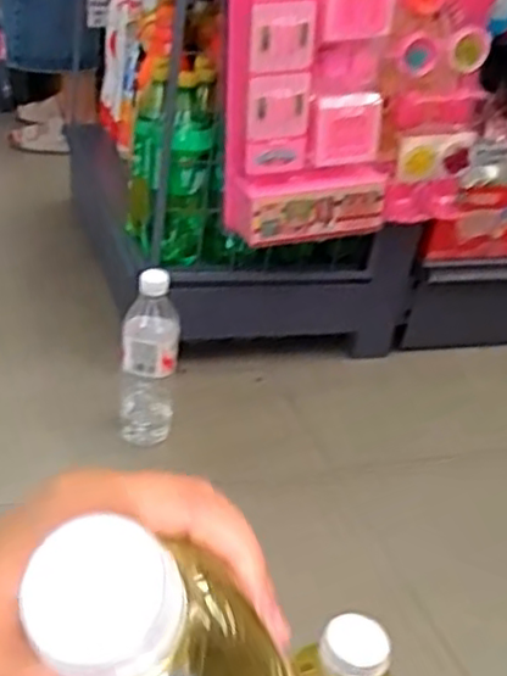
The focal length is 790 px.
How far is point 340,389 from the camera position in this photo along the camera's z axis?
1125mm

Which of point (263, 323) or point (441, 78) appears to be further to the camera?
point (263, 323)

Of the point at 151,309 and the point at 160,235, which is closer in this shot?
the point at 151,309

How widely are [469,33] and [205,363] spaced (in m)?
0.530

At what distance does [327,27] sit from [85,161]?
0.756m

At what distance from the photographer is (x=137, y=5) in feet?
4.403

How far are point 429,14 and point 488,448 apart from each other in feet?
1.788

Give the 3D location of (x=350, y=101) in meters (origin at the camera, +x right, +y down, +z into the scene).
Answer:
(0.109, -0.276, 0.959)

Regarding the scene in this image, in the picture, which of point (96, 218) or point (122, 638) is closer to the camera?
point (122, 638)

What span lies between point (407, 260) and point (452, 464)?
0.951 feet

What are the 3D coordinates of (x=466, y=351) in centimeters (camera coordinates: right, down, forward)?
(31.9, 2.3, 126.1)

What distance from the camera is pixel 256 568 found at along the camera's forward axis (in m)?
0.249

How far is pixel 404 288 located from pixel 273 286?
19.5cm

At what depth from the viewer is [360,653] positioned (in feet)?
1.563

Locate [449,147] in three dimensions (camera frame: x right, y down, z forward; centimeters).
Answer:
(23.6, -23.3, 102.1)

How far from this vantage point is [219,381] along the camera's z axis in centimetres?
111.3

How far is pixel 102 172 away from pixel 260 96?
640 millimetres

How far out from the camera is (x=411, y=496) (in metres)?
1.022

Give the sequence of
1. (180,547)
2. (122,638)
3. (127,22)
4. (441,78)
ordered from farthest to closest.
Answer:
(127,22) → (441,78) → (180,547) → (122,638)

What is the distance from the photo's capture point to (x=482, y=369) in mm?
1185

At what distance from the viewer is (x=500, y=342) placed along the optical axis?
130.0 cm

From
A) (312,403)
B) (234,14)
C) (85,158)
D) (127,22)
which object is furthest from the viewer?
(85,158)

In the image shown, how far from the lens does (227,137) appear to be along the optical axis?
97.5cm
